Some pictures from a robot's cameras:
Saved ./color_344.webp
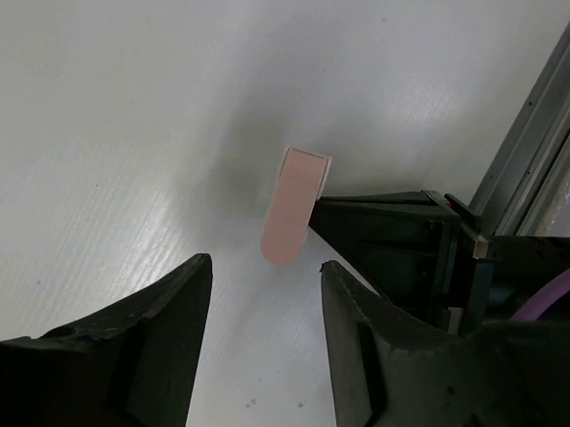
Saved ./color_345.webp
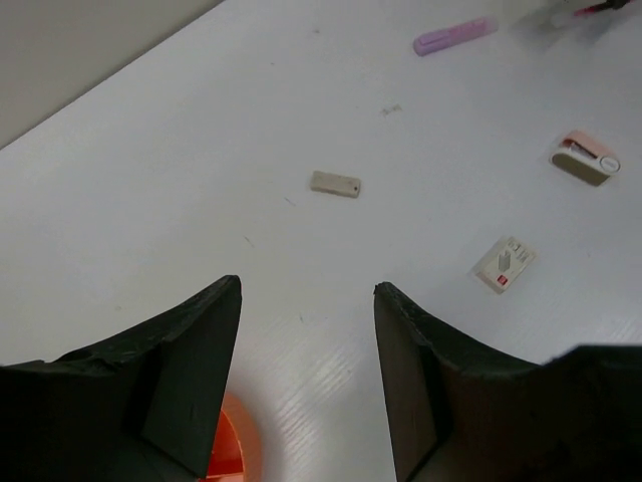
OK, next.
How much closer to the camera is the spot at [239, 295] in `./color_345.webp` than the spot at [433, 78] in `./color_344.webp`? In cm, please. 14.4 cm
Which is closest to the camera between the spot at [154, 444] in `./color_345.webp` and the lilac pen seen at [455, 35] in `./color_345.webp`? the spot at [154, 444] in `./color_345.webp`
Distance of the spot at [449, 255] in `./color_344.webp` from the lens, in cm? approximately 21.1 cm
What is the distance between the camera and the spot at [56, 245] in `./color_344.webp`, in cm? approximately 26.0 cm
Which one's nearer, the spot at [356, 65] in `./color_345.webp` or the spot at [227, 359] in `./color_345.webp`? the spot at [227, 359] in `./color_345.webp`
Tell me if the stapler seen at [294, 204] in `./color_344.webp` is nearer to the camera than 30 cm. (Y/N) Y
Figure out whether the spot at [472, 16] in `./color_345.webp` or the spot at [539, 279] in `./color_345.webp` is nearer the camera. the spot at [539, 279] in `./color_345.webp`
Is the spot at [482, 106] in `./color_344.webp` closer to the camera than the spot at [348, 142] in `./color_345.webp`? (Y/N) Y
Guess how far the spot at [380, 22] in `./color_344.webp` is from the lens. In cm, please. approximately 28.7 cm
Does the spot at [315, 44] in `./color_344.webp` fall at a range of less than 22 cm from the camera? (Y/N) N
